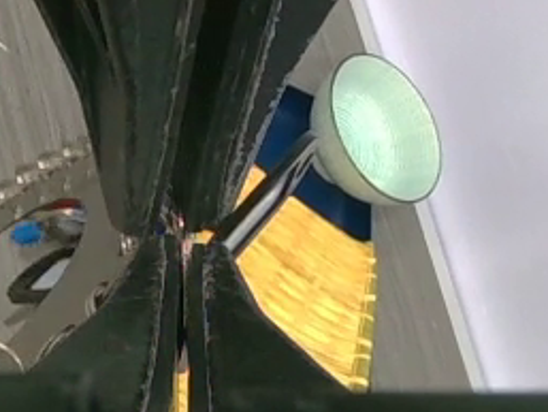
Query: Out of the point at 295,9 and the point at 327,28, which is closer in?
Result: The point at 295,9
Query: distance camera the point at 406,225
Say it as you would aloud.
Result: Six hundred seventy-two millimetres
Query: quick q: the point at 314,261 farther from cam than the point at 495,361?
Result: No
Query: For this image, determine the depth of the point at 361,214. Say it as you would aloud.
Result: Six hundred twenty-three millimetres
